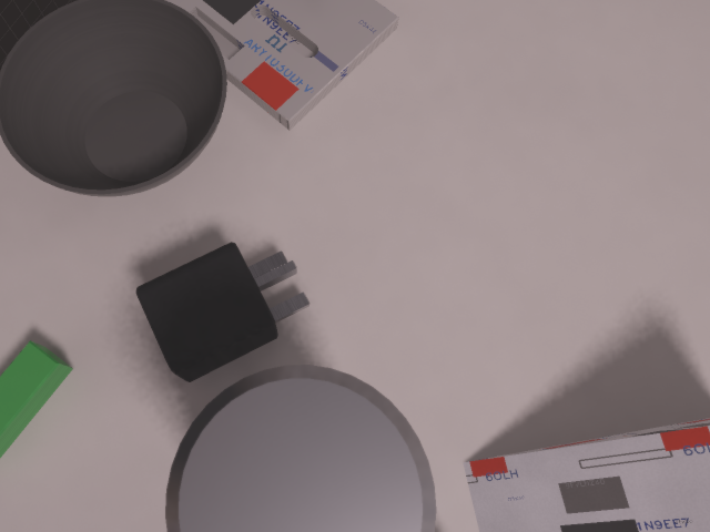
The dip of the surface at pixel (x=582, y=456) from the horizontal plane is 35 deg.
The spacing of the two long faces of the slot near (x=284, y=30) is 10 mm.
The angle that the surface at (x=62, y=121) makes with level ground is 55 deg.
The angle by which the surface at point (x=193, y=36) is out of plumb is 21 deg.
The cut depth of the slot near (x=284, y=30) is 8 mm.
